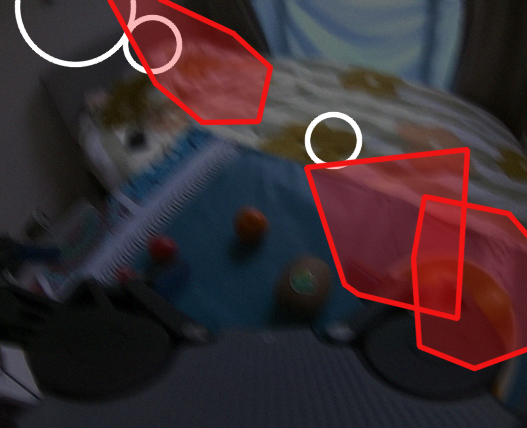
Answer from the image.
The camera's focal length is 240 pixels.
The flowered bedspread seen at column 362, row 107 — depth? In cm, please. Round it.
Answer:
78 cm.
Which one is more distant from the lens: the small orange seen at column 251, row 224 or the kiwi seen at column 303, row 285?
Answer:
The small orange.
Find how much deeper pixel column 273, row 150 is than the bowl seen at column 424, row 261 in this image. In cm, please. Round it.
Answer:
50 cm.
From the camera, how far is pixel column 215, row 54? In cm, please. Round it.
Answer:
123 cm.
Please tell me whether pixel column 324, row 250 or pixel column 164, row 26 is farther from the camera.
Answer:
Pixel column 164, row 26.
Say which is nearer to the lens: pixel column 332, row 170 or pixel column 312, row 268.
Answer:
Pixel column 312, row 268.
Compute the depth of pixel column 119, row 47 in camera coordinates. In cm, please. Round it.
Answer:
95 cm.
